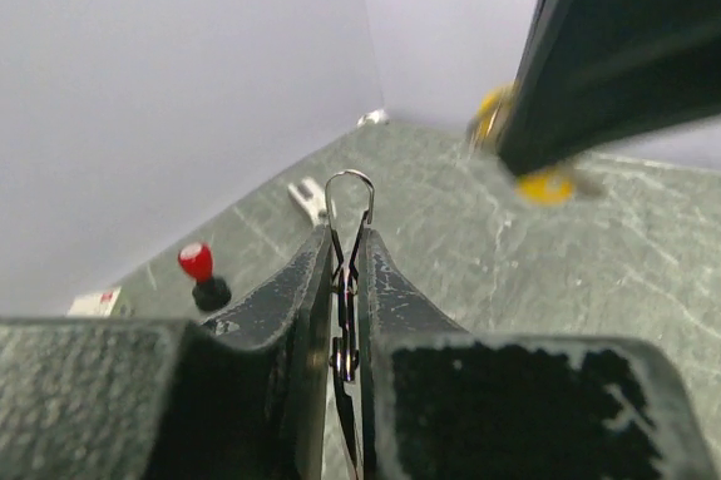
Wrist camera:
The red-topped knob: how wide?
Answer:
3.3 centimetres
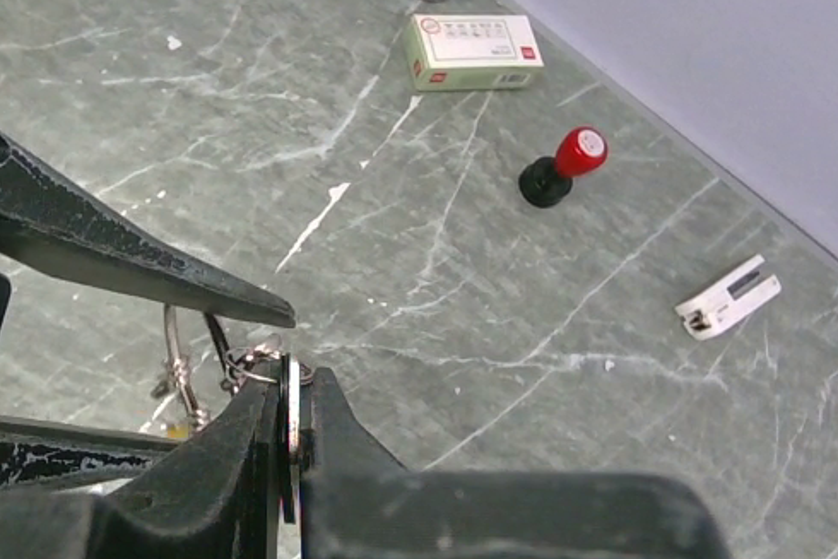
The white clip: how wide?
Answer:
3.7 centimetres
